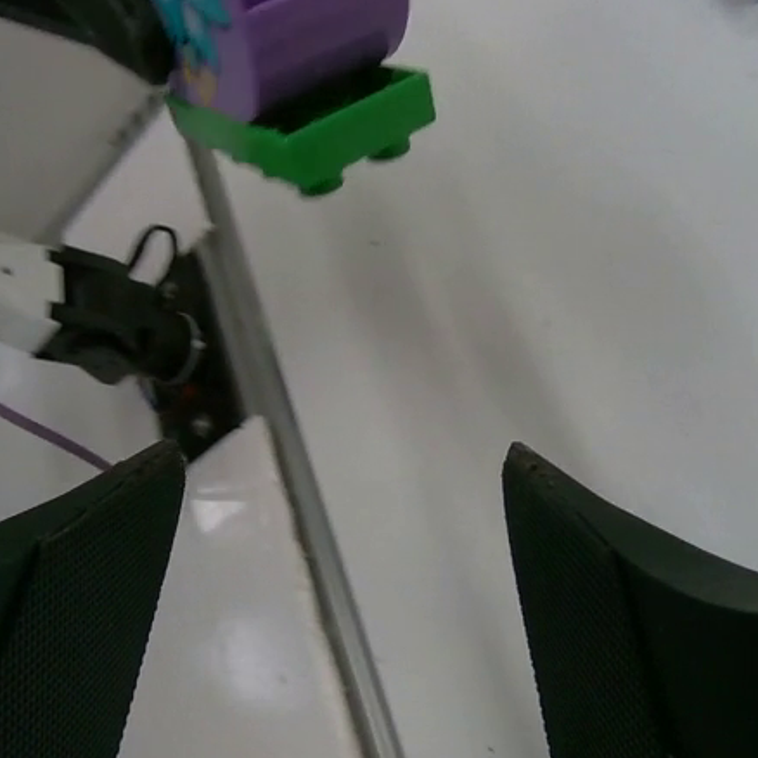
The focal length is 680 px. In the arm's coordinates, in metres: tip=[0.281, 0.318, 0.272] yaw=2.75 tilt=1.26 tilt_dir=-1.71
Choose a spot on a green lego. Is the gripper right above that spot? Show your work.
Green lego: pixel (364, 115)
Where the gripper would land: (663, 528)
Gap right in the image ≈ 0.034 m (measured in the arm's xy plane; from this camera angle, the point appears left of the landing spot)
Gap up in the image ≈ 0.050 m
Image right, in the arm's axes = (cos(yaw), sin(yaw)) = (cos(2.75), sin(2.75)) = (-0.924, 0.382)
Image up, in the arm's axes = (-sin(yaw), cos(yaw)) = (-0.382, -0.924)
Move = gap right · image right + gap up · image up = 0.034 · (-0.924, 0.382) + 0.050 · (-0.382, -0.924) = (-0.051, -0.033) m
New position = tip + move = (0.281, 0.318) + (-0.051, -0.033) = (0.230, 0.285) m
Length of the move = √((-0.051)² + (-0.033)²) = 0.061 m
Lined up (within 0.02 m)? 0.061 ≥ 0.02, so no
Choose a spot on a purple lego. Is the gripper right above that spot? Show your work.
Purple lego: pixel (263, 28)
Where the gripper would land: (663, 528)
Gap right in the image ≈ 0.031 m (measured in the arm's xy plane; from this camera angle, the point appears left of the landing spot)
Gap up in the image ≈ 0.054 m
Image right, in the arm's axes = (cos(yaw), sin(yaw)) = (cos(2.75), sin(2.75)) = (-0.924, 0.382)
Image up, in the arm's axes = (-sin(yaw), cos(yaw)) = (-0.382, -0.924)
Move = gap right · image right + gap up · image up = 0.031 · (-0.924, 0.382) + 0.054 · (-0.382, -0.924) = (-0.049, -0.038) m
New position = tip + move = (0.281, 0.318) + (-0.049, -0.038) = (0.232, 0.280) m
Length of the move = √((-0.049)² + (-0.038)²) = 0.062 m
Lined up (within 0.02 m)? 0.062 ≥ 0.02, so no
